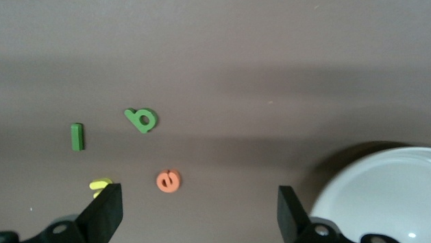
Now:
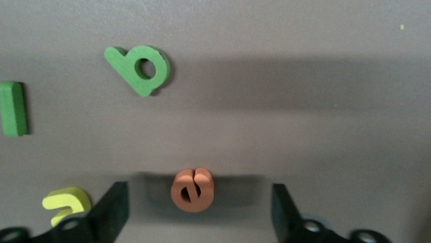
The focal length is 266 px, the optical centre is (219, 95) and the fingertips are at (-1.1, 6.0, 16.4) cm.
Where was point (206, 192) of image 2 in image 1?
[175, 181]
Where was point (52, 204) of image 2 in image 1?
[94, 186]
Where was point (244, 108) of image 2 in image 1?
[194, 138]
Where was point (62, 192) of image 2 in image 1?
[99, 180]
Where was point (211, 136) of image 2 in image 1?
[178, 152]
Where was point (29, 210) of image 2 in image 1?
[82, 189]
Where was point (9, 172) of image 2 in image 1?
[72, 169]
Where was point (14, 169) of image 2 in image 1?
[75, 167]
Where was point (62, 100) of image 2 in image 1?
[102, 133]
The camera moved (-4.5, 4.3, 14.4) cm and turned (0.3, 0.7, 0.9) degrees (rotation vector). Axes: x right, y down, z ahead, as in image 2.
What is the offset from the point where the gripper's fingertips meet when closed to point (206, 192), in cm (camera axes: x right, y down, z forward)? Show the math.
Same point in image 1: (175, 181)
Lens distortion: small
Corrected for the turn = (175, 181) rotated by (-0.3, -0.7, -0.9) degrees = (173, 183)
Parallax in x = 173 - 206 = -33 px
Pixels from centre = 173 - 219 = -46 px
Depth = (focal length × move right - pixels from centre × move ahead) / parallax = (266 × (-4.5) - (-46) × 14.4) / (-33) = (-1197 - (-662.4)) / (-33) = -534.6 / (-33) = 16.2 cm
Right of the camera = (x - centre x) × depth / focal length = (206 - 219) × 16.2 / 266 = -0.8 cm
Down from the camera = (y - centre y) × depth / focal length = (192 - 95) × 16.2 / 266 = 5.9 cm
Offset = (right, down, depth) - fingertips = (-0.8, 5.9, 16.2) - (-1.1, 6.0, 16.4) = (0.3, -0.1, -0.2) cm
Between the fingers? yes
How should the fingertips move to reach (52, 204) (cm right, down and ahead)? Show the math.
Same point in image 1: (94, 186)
Lens distortion: small
Corrected for the turn = (94, 186) rotated by (-0.3, -0.7, -0.9) degrees = (91, 190)
Parallax in x = 91 - 52 = 39 px
Pixels from centre = 91 - 219 = -128 px
Depth = (focal length × move right - pixels from centre × move ahead) / parallax = (266 × (-4.5) - (-128) × 14.4) / 39 = (-1197 - (-1843.2)) / 39 = 646.2 / 39 = 16.6 cm
Right of the camera = (x - centre x) × depth / focal length = (52 - 219) × 16.6 / 266 = -10.4 cm
Down from the camera = (y - centre y) × depth / focal length = (204 - 95) × 16.6 / 266 = 6.8 cm
Offset = (right, down, depth) - fingertips = (-10.4, 6.8, 16.6) - (-1.1, 6.0, 16.4) = (-9.3, 0.8, 0.2) cm
Between the fingers? no
